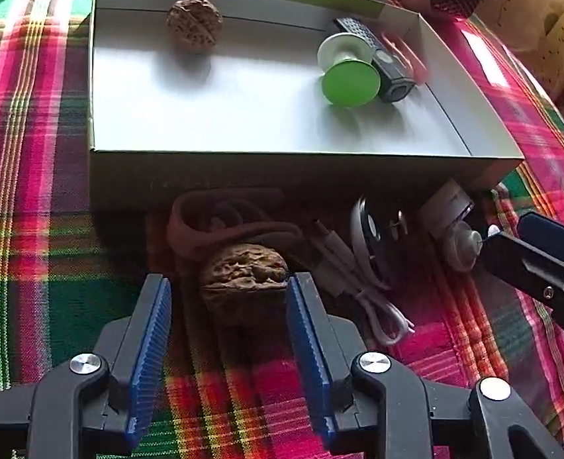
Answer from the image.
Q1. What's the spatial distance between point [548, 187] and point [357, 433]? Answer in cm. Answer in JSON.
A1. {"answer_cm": 31.3}

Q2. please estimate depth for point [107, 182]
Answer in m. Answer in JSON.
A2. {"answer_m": 0.126}

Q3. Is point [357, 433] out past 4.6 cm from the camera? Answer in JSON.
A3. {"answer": true}

